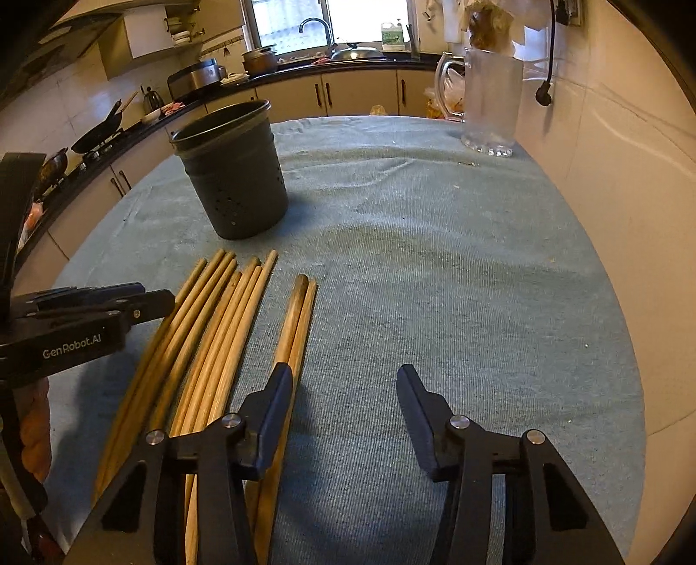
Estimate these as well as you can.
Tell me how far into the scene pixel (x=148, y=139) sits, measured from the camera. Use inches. Somewhere near 32.7 inches.
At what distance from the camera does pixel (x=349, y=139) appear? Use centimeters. The camera is 32.2 centimeters from pixel (x=349, y=139).
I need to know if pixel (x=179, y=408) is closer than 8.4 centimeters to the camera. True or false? False
